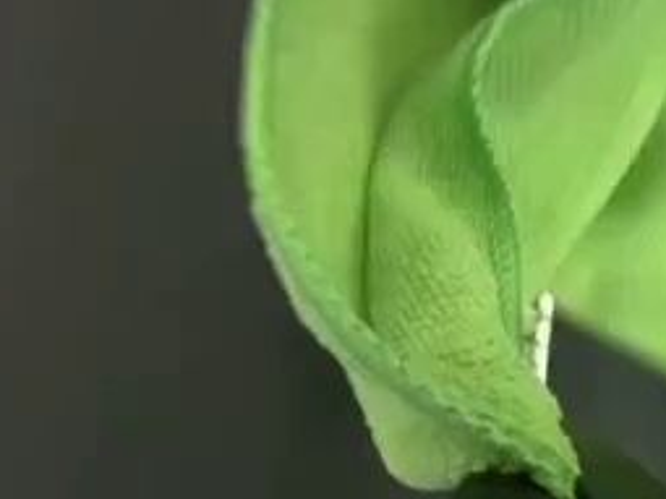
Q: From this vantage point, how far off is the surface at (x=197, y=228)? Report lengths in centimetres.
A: 21.3 cm
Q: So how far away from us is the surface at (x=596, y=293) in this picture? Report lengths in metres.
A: 0.170 m
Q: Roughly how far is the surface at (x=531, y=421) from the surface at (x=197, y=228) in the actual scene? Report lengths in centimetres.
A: 13.4 cm
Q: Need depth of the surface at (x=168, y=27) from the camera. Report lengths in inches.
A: 8.4 in
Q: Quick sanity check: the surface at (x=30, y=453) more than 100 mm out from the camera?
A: yes
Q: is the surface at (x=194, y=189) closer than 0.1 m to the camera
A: no
